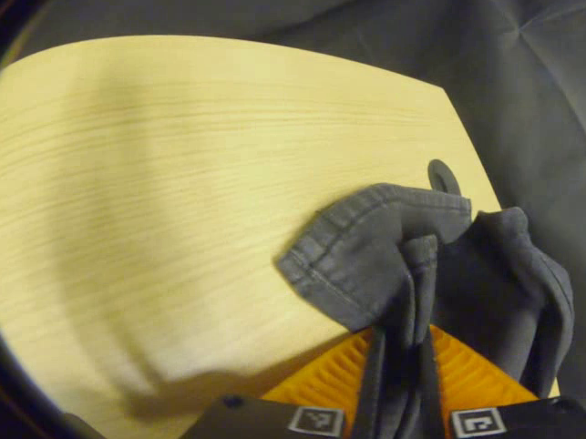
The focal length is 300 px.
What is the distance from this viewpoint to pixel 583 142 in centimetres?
34.5

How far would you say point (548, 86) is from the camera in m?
0.388

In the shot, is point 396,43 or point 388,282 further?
point 396,43

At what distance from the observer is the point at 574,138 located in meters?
0.361

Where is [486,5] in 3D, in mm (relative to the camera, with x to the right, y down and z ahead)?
(459, -704, 463)

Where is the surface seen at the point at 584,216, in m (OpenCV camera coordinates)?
(0.577, 0.001, 0.362)

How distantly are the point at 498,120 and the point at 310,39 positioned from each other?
73.6cm

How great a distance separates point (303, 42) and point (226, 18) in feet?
1.192

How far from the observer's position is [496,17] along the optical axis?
0.451 meters

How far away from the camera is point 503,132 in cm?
50.0

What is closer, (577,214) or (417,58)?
(577,214)

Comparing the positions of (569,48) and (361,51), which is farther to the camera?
(361,51)

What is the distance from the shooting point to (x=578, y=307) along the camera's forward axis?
373 mm

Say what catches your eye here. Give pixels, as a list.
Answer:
- jeans [401,257]

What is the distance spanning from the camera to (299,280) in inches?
5.53

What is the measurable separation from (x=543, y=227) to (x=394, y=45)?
775 mm

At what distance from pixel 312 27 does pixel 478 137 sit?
0.694 m

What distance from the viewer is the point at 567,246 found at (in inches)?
15.69
